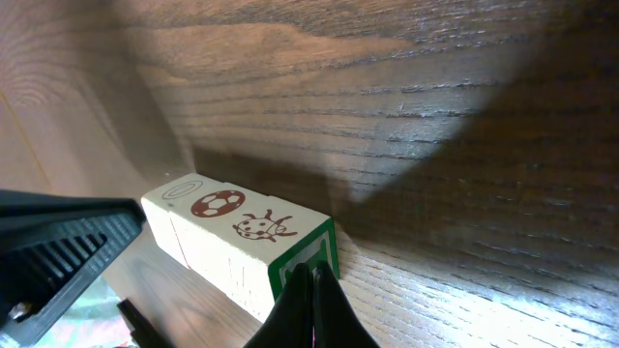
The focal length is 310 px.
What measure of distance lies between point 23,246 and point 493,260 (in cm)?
18.3

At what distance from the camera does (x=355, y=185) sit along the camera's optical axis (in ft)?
0.301

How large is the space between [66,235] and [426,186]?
0.525 ft

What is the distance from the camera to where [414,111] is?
71 millimetres

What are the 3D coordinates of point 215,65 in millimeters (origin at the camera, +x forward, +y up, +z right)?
(115, 40, -34)

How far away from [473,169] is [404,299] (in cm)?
5.0

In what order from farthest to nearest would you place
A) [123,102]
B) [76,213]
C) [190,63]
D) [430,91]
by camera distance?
[123,102] > [76,213] > [190,63] > [430,91]

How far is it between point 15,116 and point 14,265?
30.65 inches

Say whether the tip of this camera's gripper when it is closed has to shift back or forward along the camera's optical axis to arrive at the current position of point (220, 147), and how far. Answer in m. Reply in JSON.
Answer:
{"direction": "forward", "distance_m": 0.042}

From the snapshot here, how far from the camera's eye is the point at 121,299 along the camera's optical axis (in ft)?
2.287

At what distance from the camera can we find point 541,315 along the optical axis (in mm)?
69

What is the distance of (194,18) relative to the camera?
0.113 meters

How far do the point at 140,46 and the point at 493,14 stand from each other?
0.153m

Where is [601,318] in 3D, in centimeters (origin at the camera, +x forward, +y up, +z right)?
(6.2, -2.9, 5.8)

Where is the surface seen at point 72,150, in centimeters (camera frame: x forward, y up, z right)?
(38.8, 2.8, -29.3)

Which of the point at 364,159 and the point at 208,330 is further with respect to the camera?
the point at 208,330

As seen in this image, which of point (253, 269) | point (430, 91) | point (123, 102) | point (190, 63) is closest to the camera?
point (430, 91)

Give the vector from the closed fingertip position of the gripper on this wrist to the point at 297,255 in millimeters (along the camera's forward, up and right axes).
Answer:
(1, 10, -3)

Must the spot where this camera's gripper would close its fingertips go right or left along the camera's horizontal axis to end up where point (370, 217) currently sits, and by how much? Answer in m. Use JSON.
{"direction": "right", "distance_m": 0.019}

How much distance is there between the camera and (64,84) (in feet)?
0.934

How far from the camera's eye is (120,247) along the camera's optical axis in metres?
0.158

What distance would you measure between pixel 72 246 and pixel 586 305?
19.0cm

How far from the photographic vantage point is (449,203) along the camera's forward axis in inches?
2.91

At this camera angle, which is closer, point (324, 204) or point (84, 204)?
point (324, 204)

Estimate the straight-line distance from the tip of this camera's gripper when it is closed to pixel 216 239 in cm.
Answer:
3.4

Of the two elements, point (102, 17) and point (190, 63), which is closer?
point (190, 63)

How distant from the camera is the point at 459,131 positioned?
6.6cm
